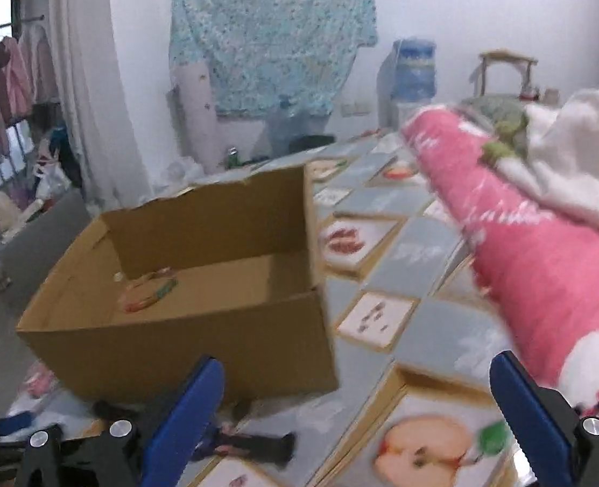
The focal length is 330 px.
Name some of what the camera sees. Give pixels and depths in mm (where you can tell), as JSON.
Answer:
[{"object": "pink quilt", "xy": [592, 301], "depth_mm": 190}, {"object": "tablecloth", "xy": [436, 323], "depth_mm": 252}, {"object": "multicoloured beaded bracelet", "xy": [148, 293]}, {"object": "printed halved apple", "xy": [420, 457], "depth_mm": 167}]

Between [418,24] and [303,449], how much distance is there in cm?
214.5

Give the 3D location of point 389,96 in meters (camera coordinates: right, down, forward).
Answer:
(0.533, -0.937, 1.888)

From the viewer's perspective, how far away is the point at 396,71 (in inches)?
66.67

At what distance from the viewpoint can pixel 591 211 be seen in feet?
0.929

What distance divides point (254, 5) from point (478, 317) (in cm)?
215.0

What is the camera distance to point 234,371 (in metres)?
0.221

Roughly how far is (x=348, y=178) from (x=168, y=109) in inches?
73.07

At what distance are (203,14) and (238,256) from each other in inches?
80.61

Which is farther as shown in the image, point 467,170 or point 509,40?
point 509,40

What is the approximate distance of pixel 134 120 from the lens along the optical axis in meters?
1.616

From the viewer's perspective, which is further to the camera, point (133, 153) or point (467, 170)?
point (133, 153)

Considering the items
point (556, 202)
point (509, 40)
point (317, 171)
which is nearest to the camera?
point (556, 202)

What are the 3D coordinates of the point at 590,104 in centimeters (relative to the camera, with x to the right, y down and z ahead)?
(40.3, -21.8, 30.8)

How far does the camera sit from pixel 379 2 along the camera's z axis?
5.146 feet

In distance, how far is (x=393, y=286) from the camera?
0.306m

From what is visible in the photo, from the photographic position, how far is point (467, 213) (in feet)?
1.252

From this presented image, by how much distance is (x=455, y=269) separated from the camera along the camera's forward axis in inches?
11.59
